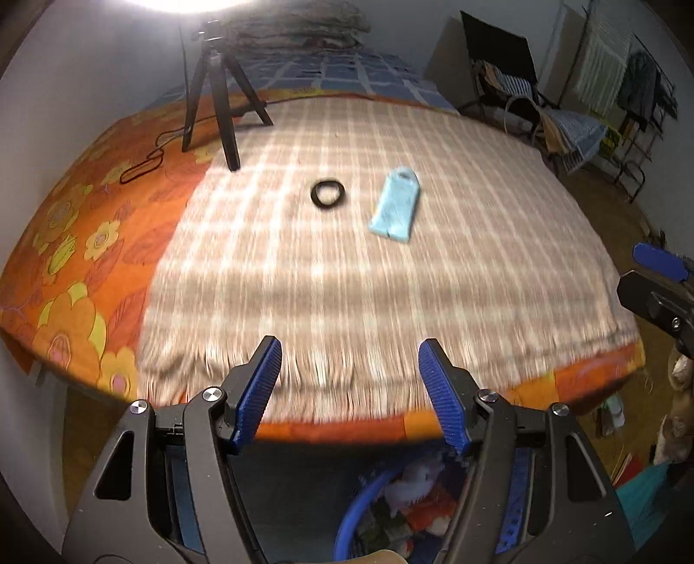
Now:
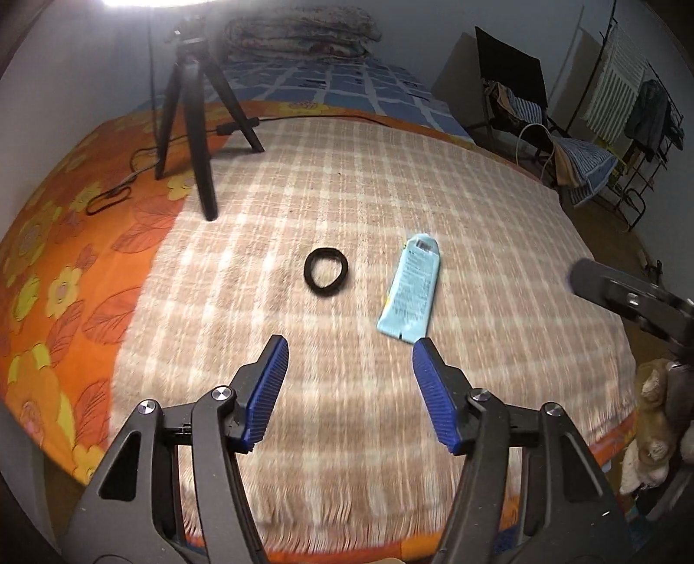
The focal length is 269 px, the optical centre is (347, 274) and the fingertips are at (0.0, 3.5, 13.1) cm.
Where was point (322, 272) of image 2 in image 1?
[325, 194]
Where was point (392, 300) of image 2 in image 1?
[380, 211]
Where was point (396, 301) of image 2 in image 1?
[383, 212]
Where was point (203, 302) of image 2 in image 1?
[231, 219]
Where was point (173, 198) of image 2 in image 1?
[200, 162]
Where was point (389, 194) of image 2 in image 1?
[377, 147]
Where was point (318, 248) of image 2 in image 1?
[321, 181]
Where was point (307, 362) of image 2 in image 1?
[314, 251]
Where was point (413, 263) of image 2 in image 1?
[396, 188]
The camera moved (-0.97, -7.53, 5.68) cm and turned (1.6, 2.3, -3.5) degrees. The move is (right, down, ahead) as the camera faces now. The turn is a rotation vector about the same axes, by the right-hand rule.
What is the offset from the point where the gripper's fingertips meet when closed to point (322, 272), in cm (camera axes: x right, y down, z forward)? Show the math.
Same point in image 1: (325, 194)
Lens distortion: small
Corrected for the turn = (325, 194) rotated by (-1.6, -2.3, 3.5) degrees = (319, 200)
Shift in y = 200 − 272 = -72 px
Pixels from centre = 200 − 274 = -74 px
Depth = (focal length × move down − pixels from centre × move ahead) / shift = (269 × (-7.53) − (-74) × 5.68) / (-72) = (-2025.57 − (-420.32)) / (-72) = -1605.25 / (-72) = 22.3 cm
Right of the camera = (x − centre x) × depth / focal length = (322 − 347) × 22.3 / 269 = -2.1 cm
Down from the camera = (y − centre y) × depth / focal length = (272 − 274) × 22.3 / 269 = -0.2 cm
From the fingertips = (right, down, depth) − fingertips = (-2.1, -0.2, 22.3) − (0.0, 3.5, 13.1) = (-2.1, -3.7, 9.2) cm
Is that point where the fingertips would close? no
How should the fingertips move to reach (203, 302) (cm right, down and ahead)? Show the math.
Same point in image 1: (231, 219)
Lens distortion: too large to triangulate
Depth by eye ≈ 18.3 cm
Right of the camera ≈ -11.0 cm
Down from the camera ≈ 2.1 cm
From the fingertips = (right, down, depth) − fingertips = (-11.0, 2.1, 18.3) − (0.0, 3.5, 13.1) = (-11.0, -1.4, 5.2) cm
Is that point where the fingertips would close? no
